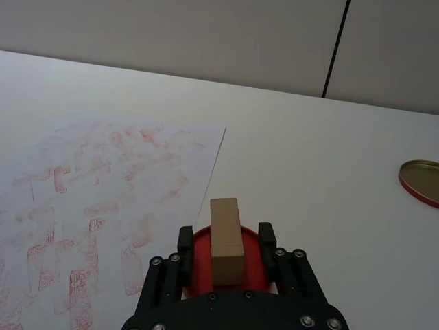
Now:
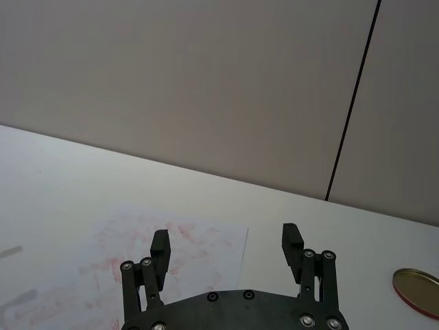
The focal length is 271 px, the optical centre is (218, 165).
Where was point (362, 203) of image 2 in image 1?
[366, 96]
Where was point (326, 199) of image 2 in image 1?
[323, 95]
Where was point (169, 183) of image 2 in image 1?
[134, 88]
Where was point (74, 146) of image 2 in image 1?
[23, 57]
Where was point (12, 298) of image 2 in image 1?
out of view
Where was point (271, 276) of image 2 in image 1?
[250, 177]
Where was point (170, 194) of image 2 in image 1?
[134, 99]
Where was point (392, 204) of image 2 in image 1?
[403, 94]
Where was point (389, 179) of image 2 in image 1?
[402, 61]
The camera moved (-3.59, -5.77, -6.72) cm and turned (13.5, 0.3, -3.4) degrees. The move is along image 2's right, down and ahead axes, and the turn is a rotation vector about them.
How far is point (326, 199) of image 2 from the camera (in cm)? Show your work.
Match in image 1: (323, 95)
Lens distortion: small
With the camera's turn undone = (323, 95) rotated by (-13.5, -0.3, 3.4) degrees = (320, 166)
Disparity in y = 166 - 199 = -33 px
Pixels from centre = 166 - 165 = 1 px
Depth = (focal length * move down - pixels from centre * move ahead) / disparity = (271 * (-5.77) - 1 * (-6.72)) / (-33) = (-1563.67 - (-6.72)) / (-33) = -1556.95 / (-33) = 47.2 cm
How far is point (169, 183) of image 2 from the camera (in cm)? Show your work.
Match in image 1: (134, 88)
Lens distortion: small
With the camera's turn undone = (134, 88) rotated by (-13.5, -0.3, 3.4) degrees = (138, 149)
Disparity in y = 149 - 183 = -34 px
Pixels from centre = 149 - 165 = -16 px
Depth = (focal length * move down - pixels from centre * move ahead) / disparity = (271 * (-5.77) - (-16) * (-6.72)) / (-34) = (-1563.67 - 107.52) / (-34) = -1671.19 / (-34) = 49.2 cm
